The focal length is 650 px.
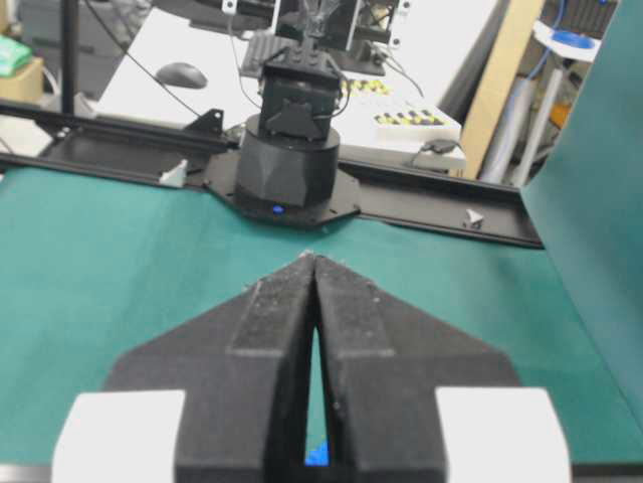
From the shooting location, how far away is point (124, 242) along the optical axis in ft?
2.23

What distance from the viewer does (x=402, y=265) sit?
738mm

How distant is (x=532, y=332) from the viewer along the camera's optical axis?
670mm

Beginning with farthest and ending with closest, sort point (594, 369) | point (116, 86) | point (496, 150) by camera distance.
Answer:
point (496, 150)
point (116, 86)
point (594, 369)

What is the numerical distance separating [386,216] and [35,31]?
1.94 meters

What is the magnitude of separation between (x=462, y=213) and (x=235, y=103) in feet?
1.45

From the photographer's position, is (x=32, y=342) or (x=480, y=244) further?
(x=480, y=244)

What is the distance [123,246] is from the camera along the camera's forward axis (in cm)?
67.4

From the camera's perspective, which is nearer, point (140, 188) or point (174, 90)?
point (140, 188)

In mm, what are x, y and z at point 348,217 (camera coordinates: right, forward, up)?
(38, 802, 41)

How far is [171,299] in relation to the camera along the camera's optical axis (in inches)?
24.08

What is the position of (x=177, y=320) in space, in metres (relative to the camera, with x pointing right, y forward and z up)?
(-0.126, 0.587, -0.062)

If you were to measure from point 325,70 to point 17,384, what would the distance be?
0.41 m

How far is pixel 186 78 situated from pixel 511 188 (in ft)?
1.87

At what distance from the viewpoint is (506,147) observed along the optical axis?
2.43 metres

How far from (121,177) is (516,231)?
20.07 inches

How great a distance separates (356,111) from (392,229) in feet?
1.26

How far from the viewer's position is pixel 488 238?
82.4 cm

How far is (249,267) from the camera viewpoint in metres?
0.68

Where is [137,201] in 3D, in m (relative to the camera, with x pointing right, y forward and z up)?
(-0.208, 0.755, 0.057)

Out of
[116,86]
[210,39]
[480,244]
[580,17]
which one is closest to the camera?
[480,244]

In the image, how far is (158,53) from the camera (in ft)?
4.09

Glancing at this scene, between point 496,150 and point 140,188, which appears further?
point 496,150
